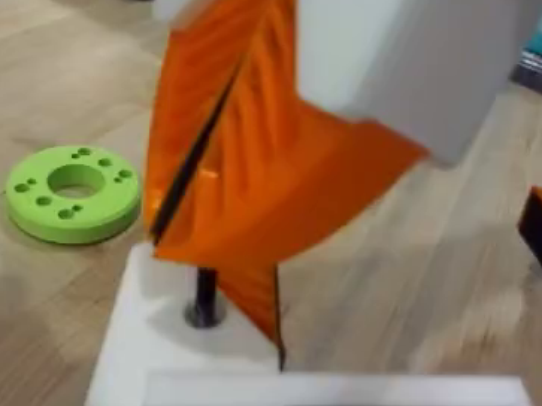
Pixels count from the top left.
Between the holder at (194, 344) and the spot at (127, 115), how far is it?
Answer:
around 405 millimetres
the spot at (345, 202) vs the spot at (127, 115), which is further away
Answer:
the spot at (127, 115)
Where along the depth axis is the holder at (194, 344), counting from the camera?
Answer:
around 119 millimetres
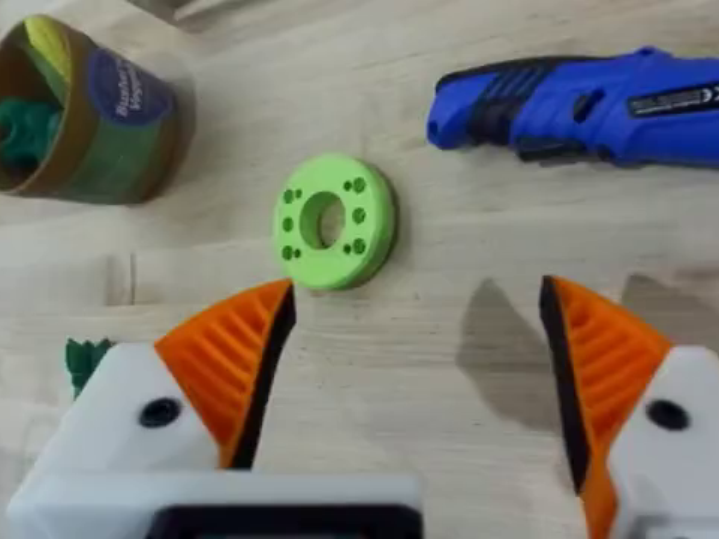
Between the spot at (42, 44) and the blue screwdriver at (647, 107), how far is it?
Answer:
around 393 millimetres
the blue screwdriver at (647, 107) vs the spot at (202, 211), which is further away
Answer:
the spot at (202, 211)
Where along the depth axis is the spot at (102, 98), counting from the camera?
Answer:
around 405 millimetres
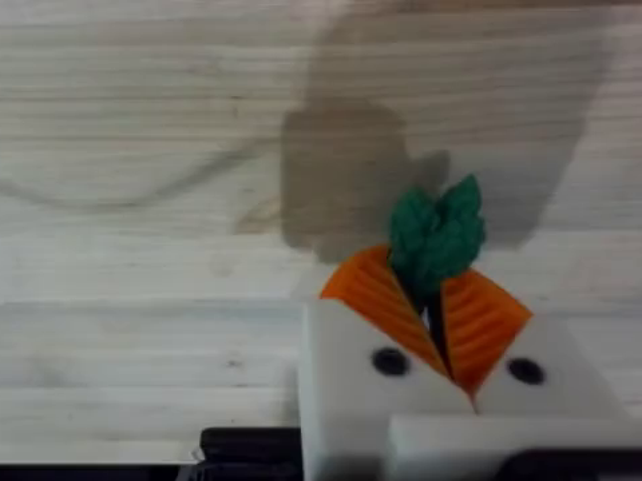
Between the spot at (284, 210) and the vegetable at (438, 234), how far is it?
Answer:
around 66 millimetres
the spot at (284, 210) vs the vegetable at (438, 234), which is further away
Answer:
the spot at (284, 210)
Where along the depth axis is the spot at (201, 181), counting from the camera?
Answer:
around 194 millimetres
